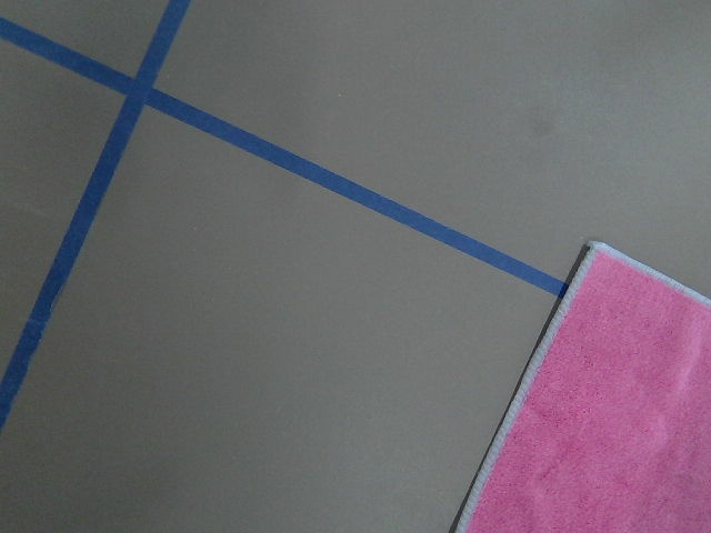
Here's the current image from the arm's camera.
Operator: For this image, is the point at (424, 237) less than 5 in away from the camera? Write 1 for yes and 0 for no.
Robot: 0
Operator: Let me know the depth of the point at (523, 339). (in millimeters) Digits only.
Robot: 335
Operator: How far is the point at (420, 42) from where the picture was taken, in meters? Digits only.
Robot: 0.306
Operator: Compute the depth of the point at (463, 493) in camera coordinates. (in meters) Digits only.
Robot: 0.336
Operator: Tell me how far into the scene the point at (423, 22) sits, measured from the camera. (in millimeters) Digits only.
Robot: 306
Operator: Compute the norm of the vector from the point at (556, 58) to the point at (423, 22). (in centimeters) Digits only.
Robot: 8.8
